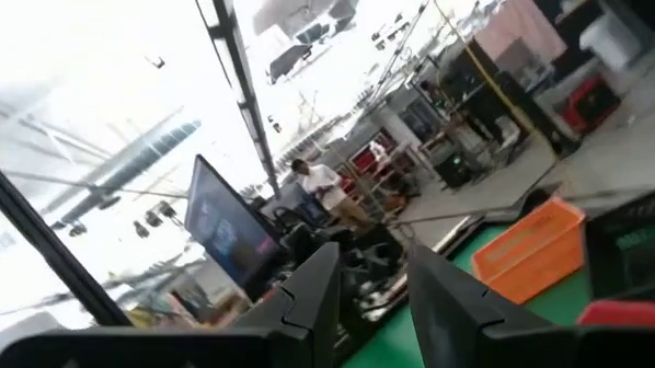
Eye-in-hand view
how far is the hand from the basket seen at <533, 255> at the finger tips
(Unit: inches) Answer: Around 16.3 in to the basket seen at <533, 255>.
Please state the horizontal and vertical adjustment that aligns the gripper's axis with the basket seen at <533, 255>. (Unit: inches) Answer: The gripper should go 9.4 in right and 6.5 in down.
